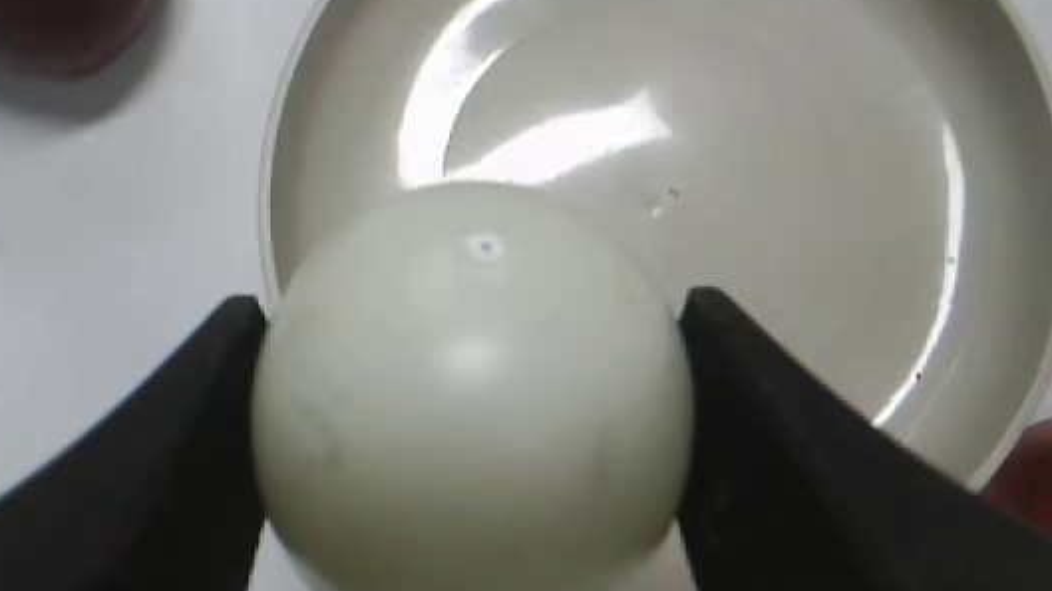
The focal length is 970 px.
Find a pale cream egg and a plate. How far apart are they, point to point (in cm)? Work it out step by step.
Pale cream egg: pixel (472, 406), depth ≈ 9.2 cm
Plate: pixel (959, 88), depth ≈ 26.0 cm
Difference across the image ≈ 13.4 cm
Depth difference = 26.0 - 9.2 = 16.8 cm
Distance = sqrt(difference across the image^2 + depth difference^2) = sqrt(13.4^2 + 16.8^2) = 21.5 cm
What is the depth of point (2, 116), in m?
0.300
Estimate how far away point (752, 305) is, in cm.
25.9
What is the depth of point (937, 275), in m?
0.252
